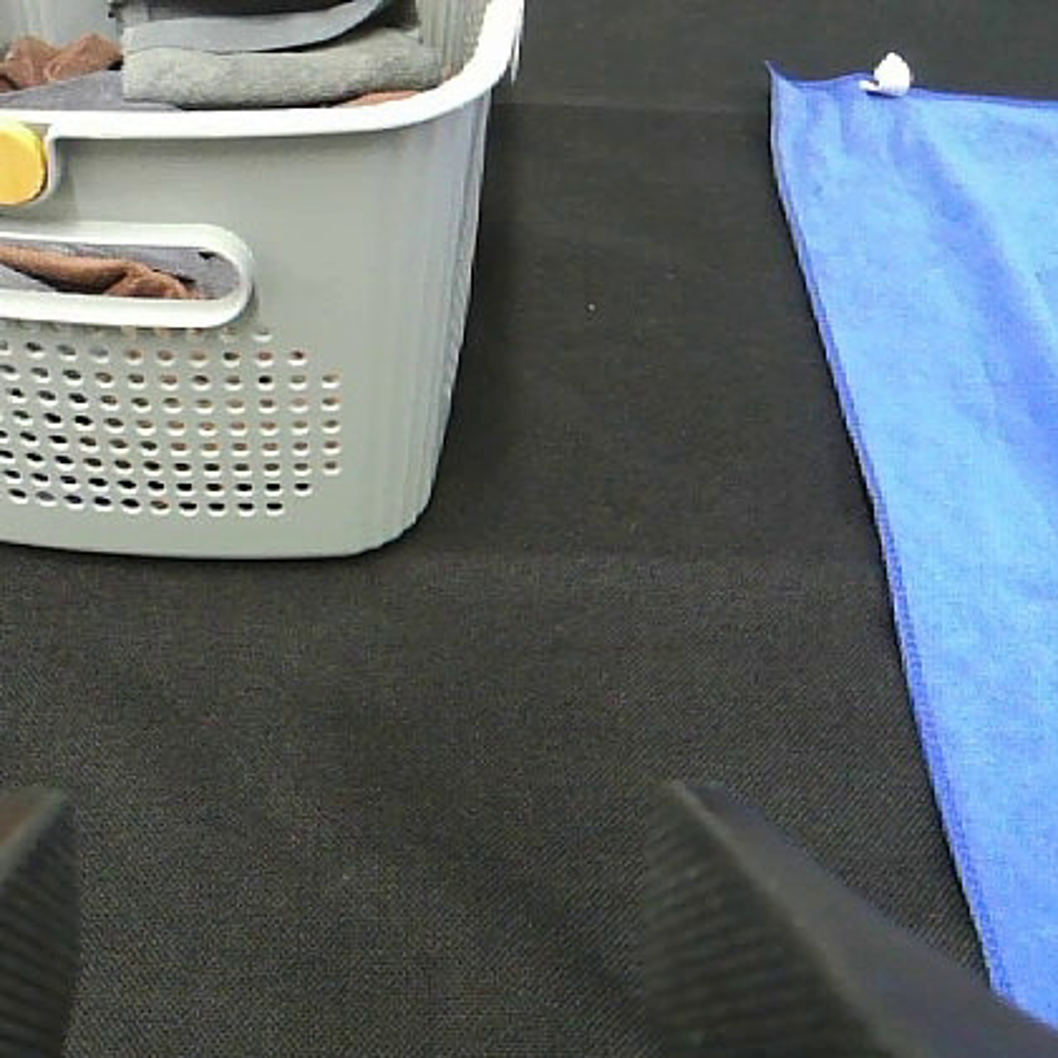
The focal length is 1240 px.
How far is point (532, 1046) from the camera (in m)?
0.350
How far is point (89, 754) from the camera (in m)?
0.412
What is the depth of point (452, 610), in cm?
45.2
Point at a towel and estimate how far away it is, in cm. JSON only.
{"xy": [981, 238], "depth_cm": 60.4}
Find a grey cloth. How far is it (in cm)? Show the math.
Position in the image: (376, 61)
Opposite edges: (124, 87), (437, 58)
Size in pixels = √((437 − 124)² + (87 − 58)²) = 314 px
Physical size ≈ 15.0 cm
Distance from the camera = focal length × physical size / size in pixels = 1240 × 15.0 / 314 = 59.2 cm
